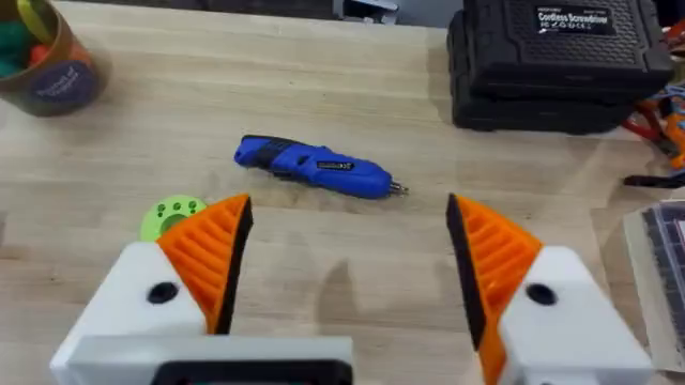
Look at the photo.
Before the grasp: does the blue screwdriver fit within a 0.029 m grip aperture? No
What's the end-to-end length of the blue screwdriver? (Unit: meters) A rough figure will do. 0.22 m
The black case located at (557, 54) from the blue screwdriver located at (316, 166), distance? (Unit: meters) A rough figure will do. 0.31 m
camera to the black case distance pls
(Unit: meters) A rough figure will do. 0.45 m
